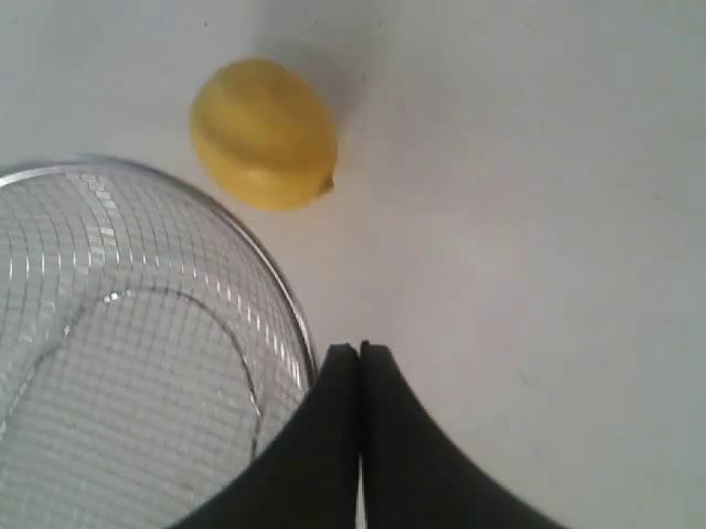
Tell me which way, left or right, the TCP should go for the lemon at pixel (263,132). left
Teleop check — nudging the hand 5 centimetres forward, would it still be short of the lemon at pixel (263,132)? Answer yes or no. yes
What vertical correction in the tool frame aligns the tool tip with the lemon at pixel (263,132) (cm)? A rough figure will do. 4 centimetres up
